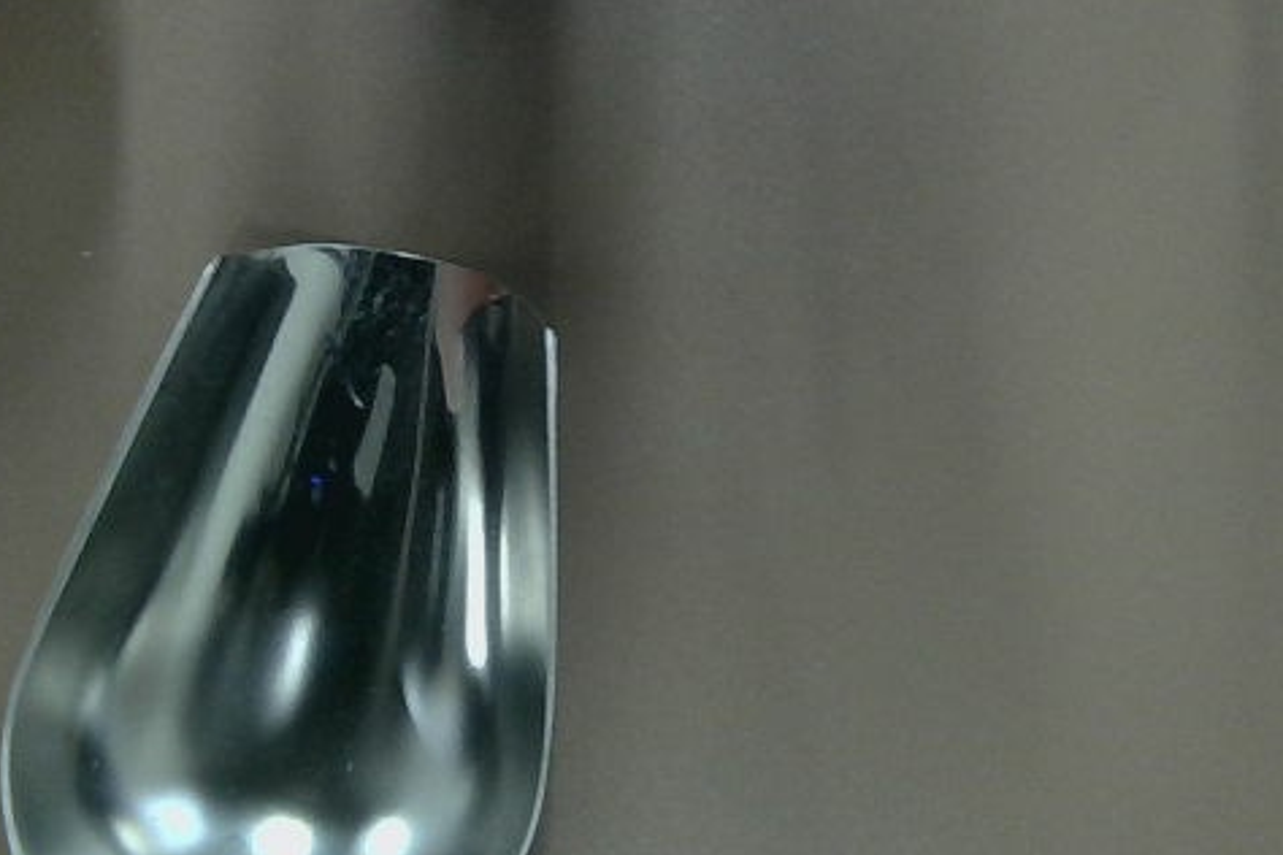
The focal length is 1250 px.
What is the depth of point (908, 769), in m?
0.26
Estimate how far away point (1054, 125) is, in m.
0.26
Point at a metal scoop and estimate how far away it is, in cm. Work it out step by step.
Position in the image: (277, 723)
Edge pixels: (26, 661), (550, 682)
Size in the image = √((550 - 26)² + (682 - 661)²) = 524 px
Physical size ≈ 9.6 cm
Depth = focal length · physical size / size in the image = 1250 · 9.6 / 524 = 22.9 cm
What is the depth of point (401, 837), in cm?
23.2
